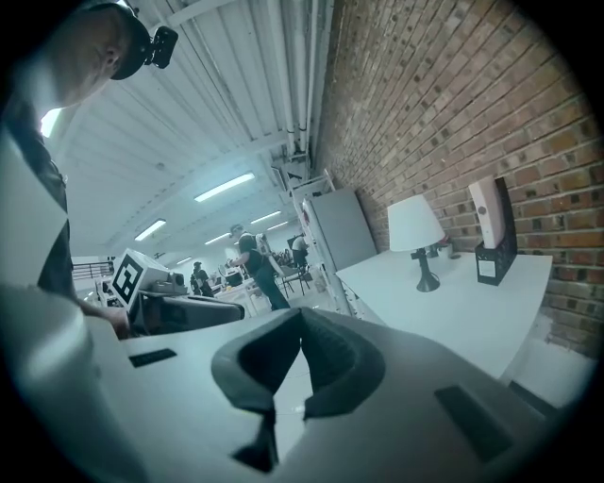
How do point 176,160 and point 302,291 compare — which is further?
point 302,291

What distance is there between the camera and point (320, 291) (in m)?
2.78

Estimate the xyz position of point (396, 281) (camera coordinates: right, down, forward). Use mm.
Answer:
(485, 206, 631)

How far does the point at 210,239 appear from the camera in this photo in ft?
11.51

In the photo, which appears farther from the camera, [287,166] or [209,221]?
[209,221]

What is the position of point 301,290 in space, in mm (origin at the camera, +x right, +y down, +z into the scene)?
(13, 1182, 3329)

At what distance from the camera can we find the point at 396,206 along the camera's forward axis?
0.44m

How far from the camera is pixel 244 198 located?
356.6cm

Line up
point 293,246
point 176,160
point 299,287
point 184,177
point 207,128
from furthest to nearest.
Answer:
point 293,246, point 299,287, point 184,177, point 176,160, point 207,128

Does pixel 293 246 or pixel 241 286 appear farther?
pixel 293 246

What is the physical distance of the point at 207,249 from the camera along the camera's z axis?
3497 millimetres

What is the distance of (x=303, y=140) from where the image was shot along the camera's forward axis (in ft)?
5.84

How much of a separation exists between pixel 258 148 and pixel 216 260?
2973 mm

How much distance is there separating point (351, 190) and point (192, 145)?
2.19 meters

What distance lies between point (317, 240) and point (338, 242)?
281 mm

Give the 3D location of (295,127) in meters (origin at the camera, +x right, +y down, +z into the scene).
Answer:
(-0.069, -1.533, 1.636)

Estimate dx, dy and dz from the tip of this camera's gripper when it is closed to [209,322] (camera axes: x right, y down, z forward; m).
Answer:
(-0.092, 0.034, 0.019)

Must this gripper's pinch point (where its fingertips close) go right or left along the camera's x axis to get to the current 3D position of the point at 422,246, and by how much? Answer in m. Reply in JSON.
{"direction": "right", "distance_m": 0.385}

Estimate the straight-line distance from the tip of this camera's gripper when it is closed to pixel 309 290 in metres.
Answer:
3.27

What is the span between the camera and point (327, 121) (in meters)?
1.38

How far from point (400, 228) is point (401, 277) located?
359mm

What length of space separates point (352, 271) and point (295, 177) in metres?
2.11

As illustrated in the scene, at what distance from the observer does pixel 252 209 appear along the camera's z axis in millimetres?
3583

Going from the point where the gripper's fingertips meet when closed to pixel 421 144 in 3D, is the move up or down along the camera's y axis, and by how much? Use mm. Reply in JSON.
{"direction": "up", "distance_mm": 563}

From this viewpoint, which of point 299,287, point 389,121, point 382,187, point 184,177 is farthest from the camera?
point 299,287

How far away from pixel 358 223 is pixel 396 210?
1.02 meters

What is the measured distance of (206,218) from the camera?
3506 mm
